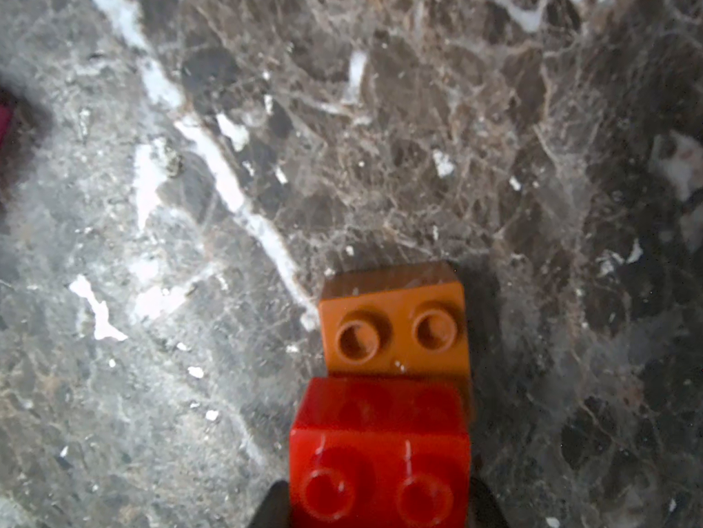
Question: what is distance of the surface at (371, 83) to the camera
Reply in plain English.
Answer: Maybe 10.8 centimeters.

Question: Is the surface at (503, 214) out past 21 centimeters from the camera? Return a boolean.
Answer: false

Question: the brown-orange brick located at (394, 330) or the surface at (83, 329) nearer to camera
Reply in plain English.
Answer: It's the brown-orange brick located at (394, 330).

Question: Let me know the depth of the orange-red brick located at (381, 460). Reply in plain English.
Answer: It's about 8.3 centimeters away.

